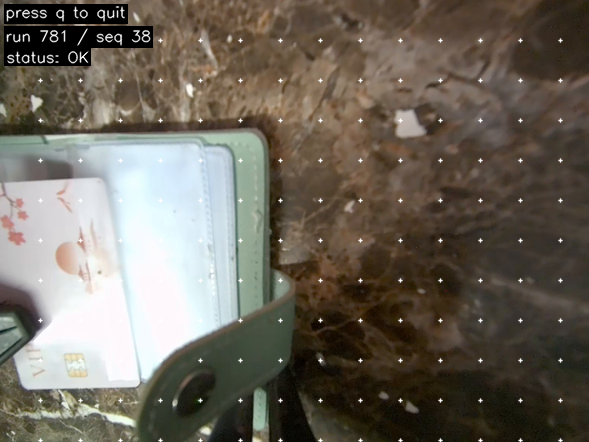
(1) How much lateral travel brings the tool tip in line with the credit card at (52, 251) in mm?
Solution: Left by 81 mm
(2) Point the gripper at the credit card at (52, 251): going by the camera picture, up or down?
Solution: Up
